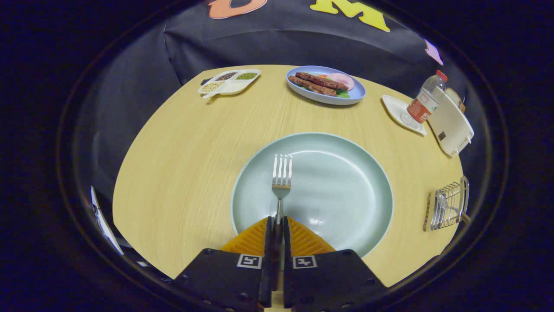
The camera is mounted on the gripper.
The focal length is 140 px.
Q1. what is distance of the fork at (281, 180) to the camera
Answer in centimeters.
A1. Roughly 18.3 cm

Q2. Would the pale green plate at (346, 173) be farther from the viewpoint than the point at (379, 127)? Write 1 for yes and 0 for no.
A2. 0

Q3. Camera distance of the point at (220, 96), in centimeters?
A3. Roughly 30.6 cm

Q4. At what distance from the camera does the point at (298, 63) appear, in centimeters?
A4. Roughly 46.9 cm

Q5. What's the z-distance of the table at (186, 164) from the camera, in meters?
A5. Roughly 0.202 m

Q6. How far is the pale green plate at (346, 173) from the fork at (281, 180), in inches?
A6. Roughly 3.7 in

